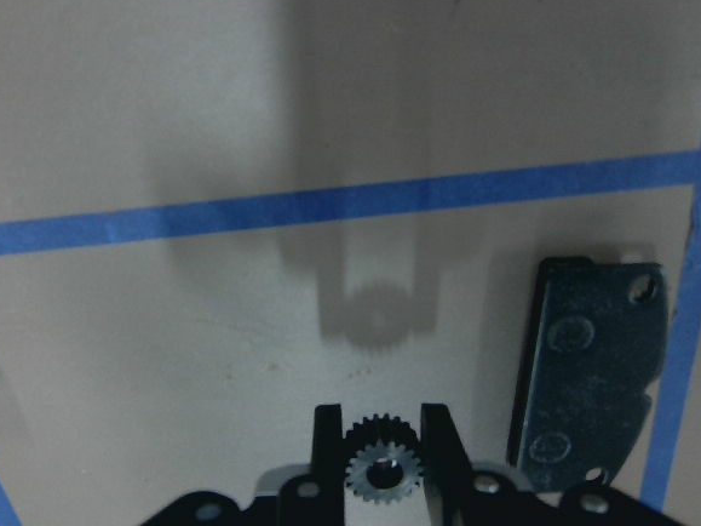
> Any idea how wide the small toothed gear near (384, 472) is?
roughly 1.9 cm
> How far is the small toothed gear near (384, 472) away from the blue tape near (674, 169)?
Looks like 11.6 cm.
